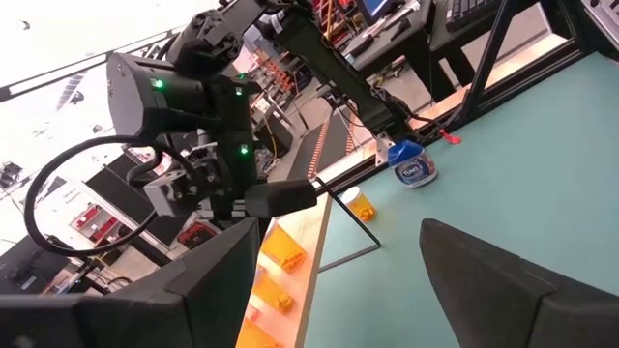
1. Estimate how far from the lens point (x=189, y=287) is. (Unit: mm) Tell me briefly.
From the viewpoint of this photo, point (x=189, y=287) is 60 mm away.
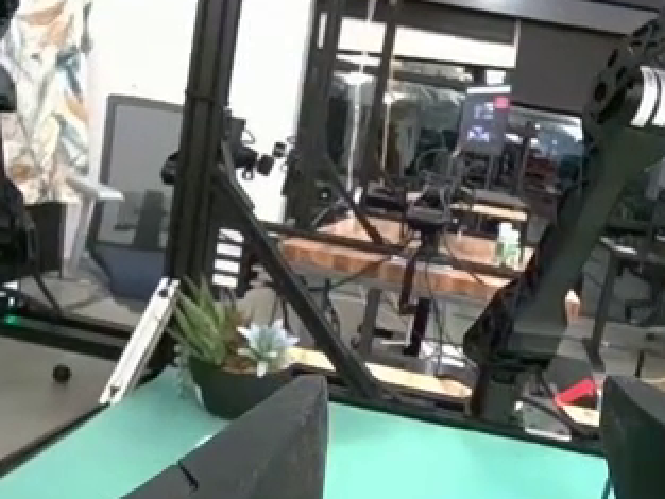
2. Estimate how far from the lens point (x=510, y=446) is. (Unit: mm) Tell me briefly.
From the viewpoint of this photo, point (x=510, y=446) is 722 mm away.
